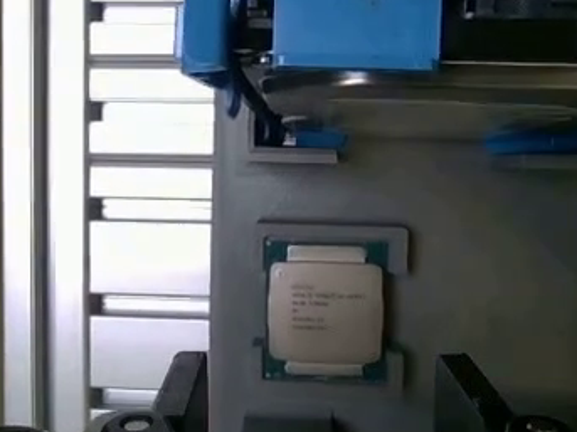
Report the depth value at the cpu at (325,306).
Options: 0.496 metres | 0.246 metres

0.246 metres

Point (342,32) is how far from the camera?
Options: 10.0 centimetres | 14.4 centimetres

10.0 centimetres

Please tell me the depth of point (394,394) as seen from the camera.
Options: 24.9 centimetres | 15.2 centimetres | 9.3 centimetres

24.9 centimetres

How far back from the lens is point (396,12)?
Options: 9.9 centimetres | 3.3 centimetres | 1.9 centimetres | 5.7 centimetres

9.9 centimetres

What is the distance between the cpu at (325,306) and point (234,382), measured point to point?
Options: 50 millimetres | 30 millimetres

50 millimetres

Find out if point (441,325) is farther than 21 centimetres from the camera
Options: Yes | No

Yes

